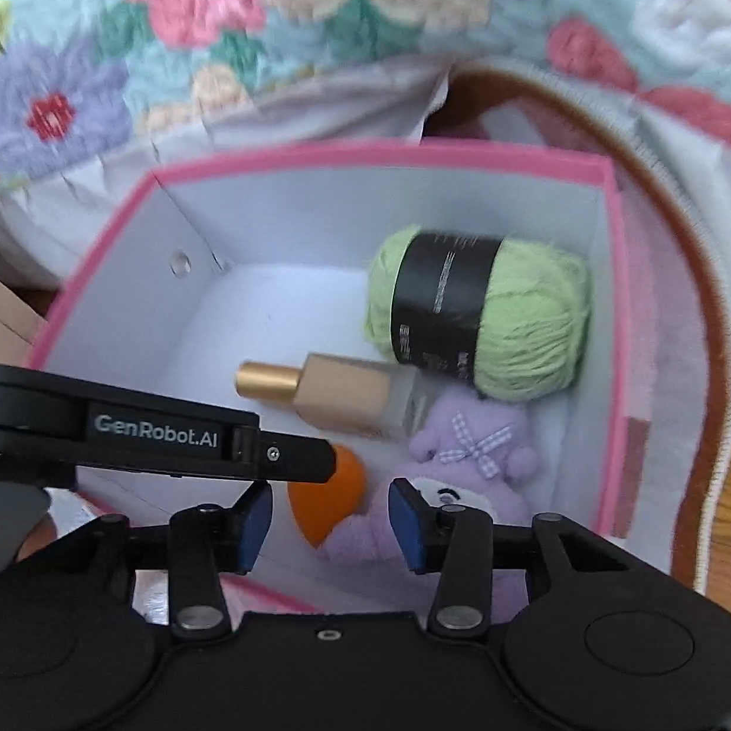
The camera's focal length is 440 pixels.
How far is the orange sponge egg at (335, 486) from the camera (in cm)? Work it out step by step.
Physical size ≈ 4.5 cm
Edges: (295, 522), (362, 464)
Size in pixels = √((362 - 295)² + (522 - 464)²) = 89 px
Distance = focal length × physical size / size in pixels = 440 × 4.5 / 89 = 22.2 cm
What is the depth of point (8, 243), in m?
0.371
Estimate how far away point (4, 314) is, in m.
0.356
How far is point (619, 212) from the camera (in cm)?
14.0
